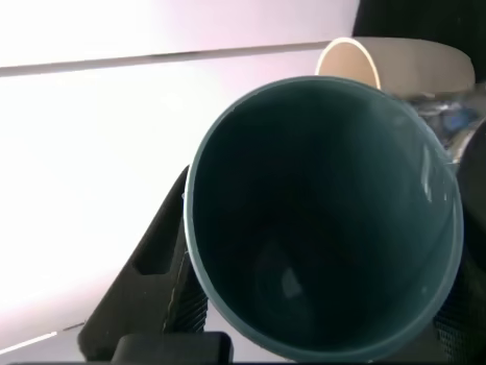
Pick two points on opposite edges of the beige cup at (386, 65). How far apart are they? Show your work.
True size ≈ 11.0 cm
Edges: (318, 62), (473, 71)
Apparent size = √((473 − 318)² + (71 − 62)²) = 155 px
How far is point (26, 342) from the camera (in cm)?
50.2
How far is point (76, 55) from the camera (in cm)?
30.3
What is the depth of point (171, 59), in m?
0.33
